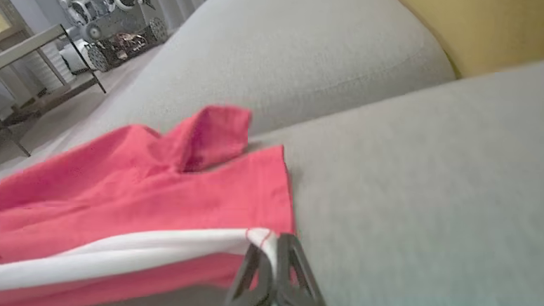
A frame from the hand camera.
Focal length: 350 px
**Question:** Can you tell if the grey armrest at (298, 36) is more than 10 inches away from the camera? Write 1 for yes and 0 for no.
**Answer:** 1

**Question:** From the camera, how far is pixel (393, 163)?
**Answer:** 7.6 inches

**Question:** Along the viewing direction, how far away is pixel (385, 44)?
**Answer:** 17.9 inches

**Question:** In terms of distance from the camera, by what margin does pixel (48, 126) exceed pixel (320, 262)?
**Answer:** 81.6 inches

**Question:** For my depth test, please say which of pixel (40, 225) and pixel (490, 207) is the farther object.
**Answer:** pixel (40, 225)

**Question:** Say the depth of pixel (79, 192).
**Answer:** 10.7 inches

